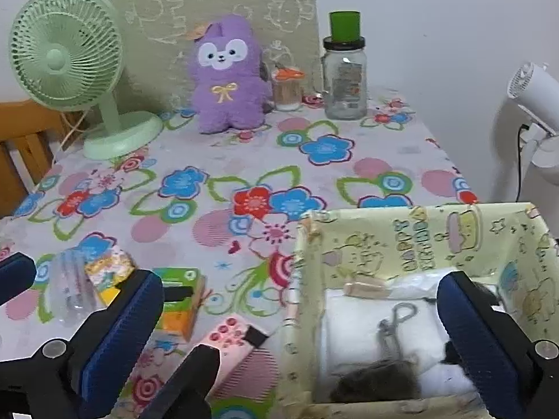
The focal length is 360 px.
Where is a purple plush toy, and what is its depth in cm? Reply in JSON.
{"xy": [228, 82], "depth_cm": 59.0}
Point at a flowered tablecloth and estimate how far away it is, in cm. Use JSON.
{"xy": [245, 179], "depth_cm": 48.9}
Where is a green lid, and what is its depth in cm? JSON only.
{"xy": [344, 27], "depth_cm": 53.8}
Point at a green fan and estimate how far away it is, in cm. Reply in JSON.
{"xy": [73, 59], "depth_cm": 44.0}
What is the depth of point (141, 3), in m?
0.606
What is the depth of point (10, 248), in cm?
38.7
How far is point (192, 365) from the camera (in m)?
0.095
